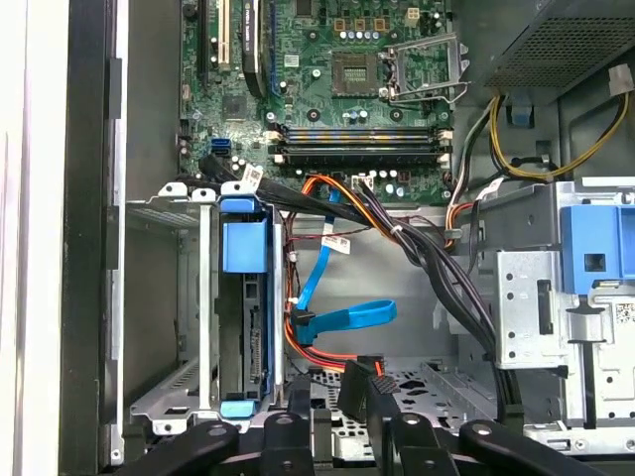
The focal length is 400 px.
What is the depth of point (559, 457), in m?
0.097
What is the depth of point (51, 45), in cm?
37.4
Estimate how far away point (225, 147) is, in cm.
34.5
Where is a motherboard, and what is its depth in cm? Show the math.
Pixel: (338, 88)
Opposite edges: (181, 94), (451, 103)
Span in pixels = √((451 − 181)² + (103 − 94)²) = 270 px
Actual span ≈ 24.2 cm
Depth = focal length × actual span / span in pixels = 400 × 24.2 / 270 = 35.9 cm
